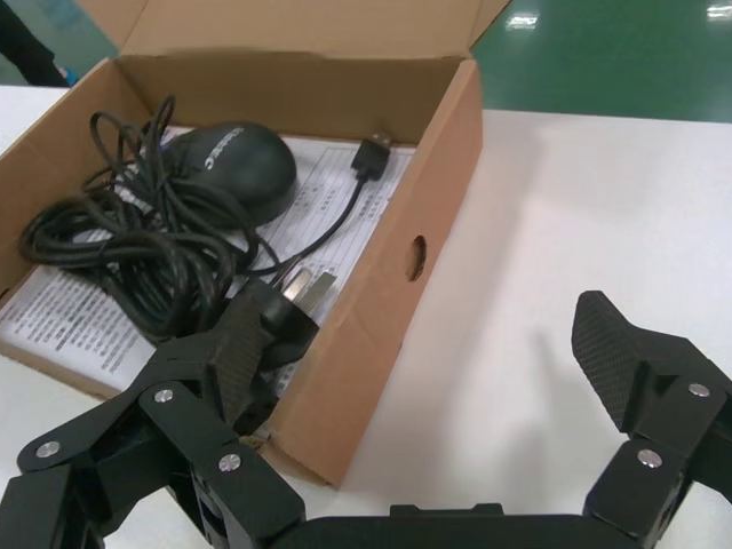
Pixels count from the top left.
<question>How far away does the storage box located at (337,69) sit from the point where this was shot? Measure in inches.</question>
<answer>9.3 in.</answer>
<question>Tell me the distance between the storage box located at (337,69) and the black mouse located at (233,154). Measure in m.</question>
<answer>0.064 m.</answer>
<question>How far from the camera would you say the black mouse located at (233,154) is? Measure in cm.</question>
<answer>23.0 cm.</answer>
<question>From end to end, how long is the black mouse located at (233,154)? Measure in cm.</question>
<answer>6.0 cm.</answer>
